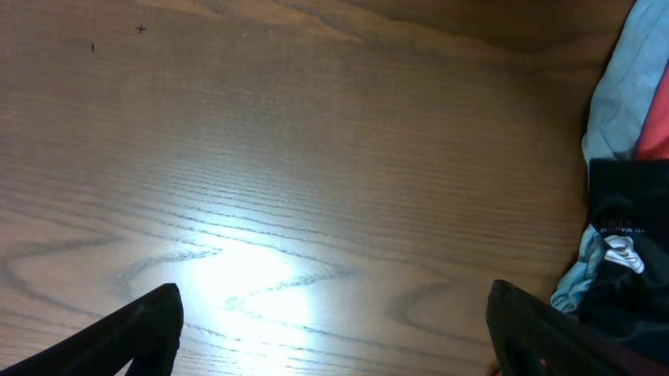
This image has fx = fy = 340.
In my own camera frame, to point at the fabric @ column 625, row 89 I have to go up.
In the pointing direction, the distance still to close between the jaws and the fabric @ column 625, row 89 is nineteen centimetres.
The left-right offset of the fabric @ column 625, row 89 with respect to the end effector is twenty-two centimetres right.
